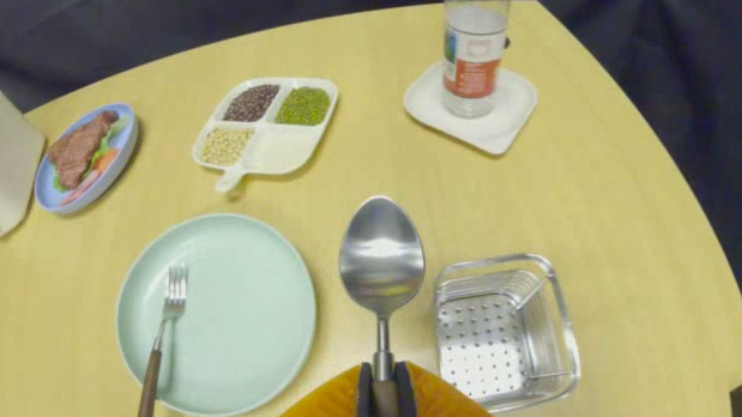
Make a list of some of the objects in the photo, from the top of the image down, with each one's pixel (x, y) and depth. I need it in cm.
1. white divided tray: [273, 147], 41.2 cm
2. light green plate: [246, 328], 29.8 cm
3. clear square basket: [506, 340], 27.7 cm

